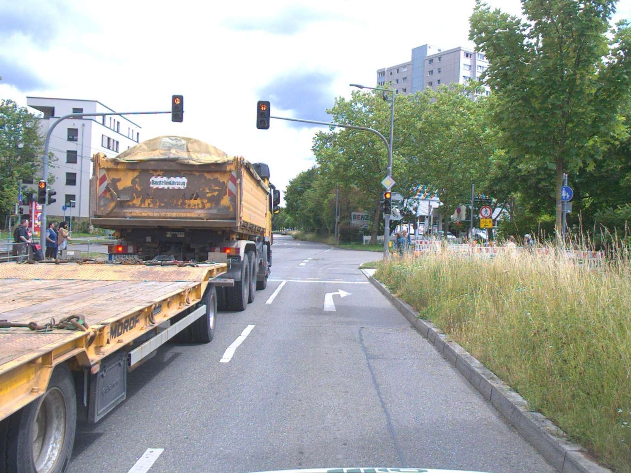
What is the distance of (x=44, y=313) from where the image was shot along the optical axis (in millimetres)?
4506

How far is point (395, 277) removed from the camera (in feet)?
50.4

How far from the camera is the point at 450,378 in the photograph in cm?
682

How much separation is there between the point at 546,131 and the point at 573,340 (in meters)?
6.52

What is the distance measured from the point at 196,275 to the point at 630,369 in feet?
15.8

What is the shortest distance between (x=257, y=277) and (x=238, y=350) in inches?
234

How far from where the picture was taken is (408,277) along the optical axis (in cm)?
1501

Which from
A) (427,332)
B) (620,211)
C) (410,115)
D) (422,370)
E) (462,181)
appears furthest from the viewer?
(410,115)

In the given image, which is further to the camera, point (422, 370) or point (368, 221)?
point (368, 221)

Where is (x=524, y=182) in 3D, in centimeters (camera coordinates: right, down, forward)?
(1040, -256, 3127)

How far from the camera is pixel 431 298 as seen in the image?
1109cm

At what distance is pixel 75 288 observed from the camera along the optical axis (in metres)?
6.44

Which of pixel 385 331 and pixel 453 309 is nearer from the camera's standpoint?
pixel 453 309

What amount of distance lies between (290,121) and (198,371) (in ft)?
61.5

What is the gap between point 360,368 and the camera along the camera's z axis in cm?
725

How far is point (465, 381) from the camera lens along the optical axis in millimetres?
6682

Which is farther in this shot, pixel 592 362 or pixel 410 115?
pixel 410 115

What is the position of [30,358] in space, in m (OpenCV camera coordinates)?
(-1.33, 0.54, 3.05)

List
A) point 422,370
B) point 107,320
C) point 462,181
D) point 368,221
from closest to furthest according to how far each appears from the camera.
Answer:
point 107,320
point 422,370
point 462,181
point 368,221

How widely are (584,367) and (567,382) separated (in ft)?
0.78

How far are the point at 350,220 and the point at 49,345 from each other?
241ft

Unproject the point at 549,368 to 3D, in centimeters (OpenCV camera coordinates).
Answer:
(210, 113, 563)

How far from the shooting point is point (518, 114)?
11579 mm
